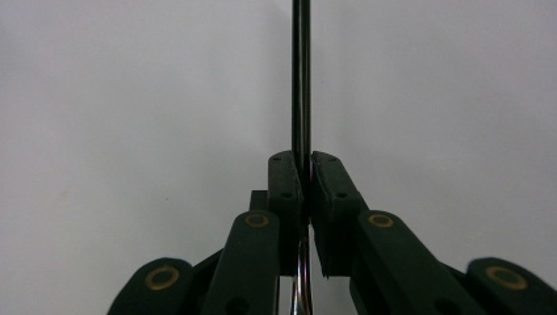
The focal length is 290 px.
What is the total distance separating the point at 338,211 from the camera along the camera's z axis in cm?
7.3

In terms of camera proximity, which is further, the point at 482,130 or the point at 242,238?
the point at 482,130

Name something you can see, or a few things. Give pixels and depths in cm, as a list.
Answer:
- shaft (301,79): 9.0 cm

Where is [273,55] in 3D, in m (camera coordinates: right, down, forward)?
(-0.002, -0.051, 0.144)

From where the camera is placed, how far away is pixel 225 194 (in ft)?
0.451

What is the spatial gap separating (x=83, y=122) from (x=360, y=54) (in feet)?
0.477

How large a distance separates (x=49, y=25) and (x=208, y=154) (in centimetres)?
11.4

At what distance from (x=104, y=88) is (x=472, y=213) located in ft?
0.625

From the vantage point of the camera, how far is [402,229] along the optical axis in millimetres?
67

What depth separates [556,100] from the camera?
0.439ft

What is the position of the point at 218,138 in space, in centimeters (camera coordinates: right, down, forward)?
(-2.9, -0.9, 14.1)

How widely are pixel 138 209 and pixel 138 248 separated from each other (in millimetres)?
19

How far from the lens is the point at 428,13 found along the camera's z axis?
0.467 feet

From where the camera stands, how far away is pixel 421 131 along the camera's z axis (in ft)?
0.446

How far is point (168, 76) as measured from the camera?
0.146m

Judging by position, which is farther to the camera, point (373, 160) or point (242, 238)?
point (373, 160)

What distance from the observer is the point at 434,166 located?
5.26 inches
